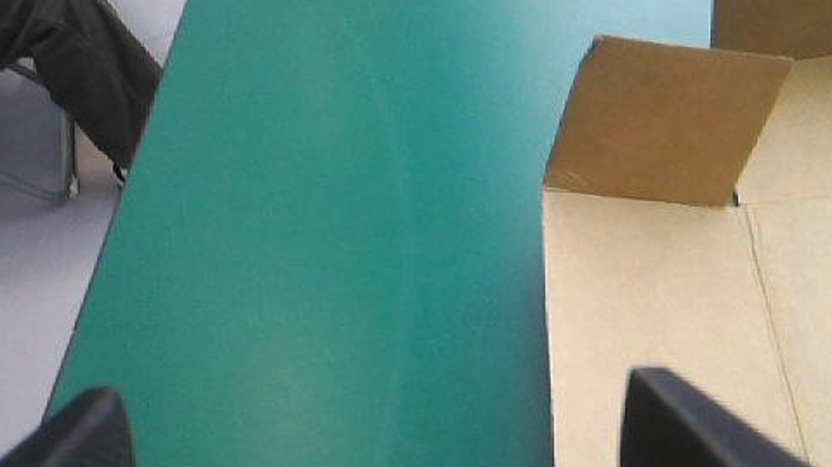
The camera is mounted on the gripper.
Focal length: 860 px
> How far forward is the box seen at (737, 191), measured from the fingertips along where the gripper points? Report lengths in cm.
30.0 cm
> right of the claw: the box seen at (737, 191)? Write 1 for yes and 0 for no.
1
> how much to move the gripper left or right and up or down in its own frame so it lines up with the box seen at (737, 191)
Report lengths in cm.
right: 18.5 cm / down: 6.9 cm
